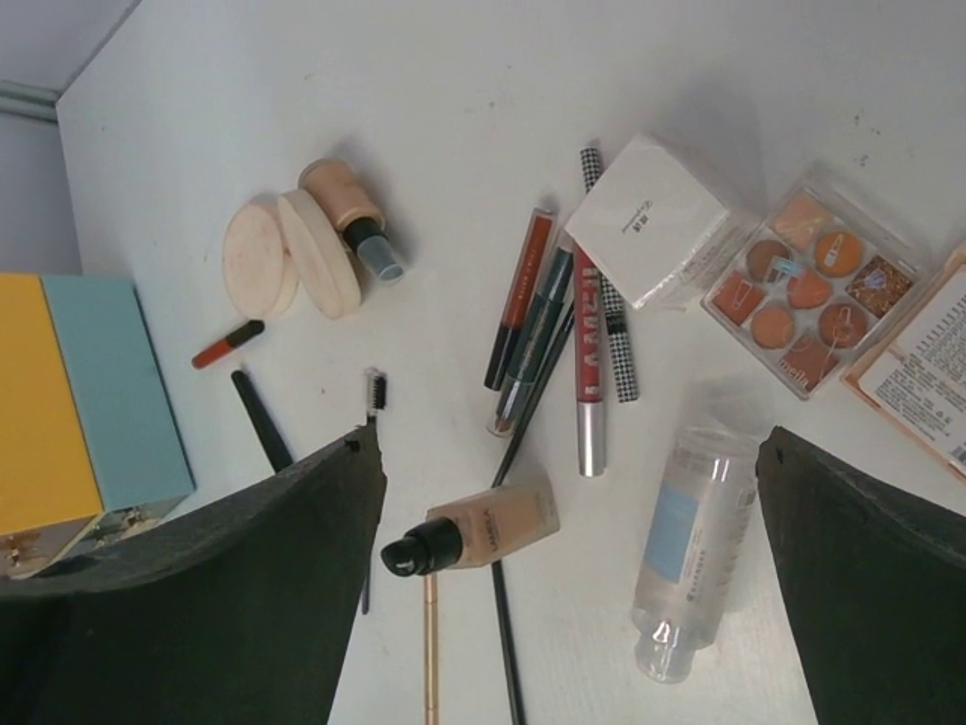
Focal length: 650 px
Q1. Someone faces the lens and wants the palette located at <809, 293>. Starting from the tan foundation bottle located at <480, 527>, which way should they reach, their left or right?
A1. left

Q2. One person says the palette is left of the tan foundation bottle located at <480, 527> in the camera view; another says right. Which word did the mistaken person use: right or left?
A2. left

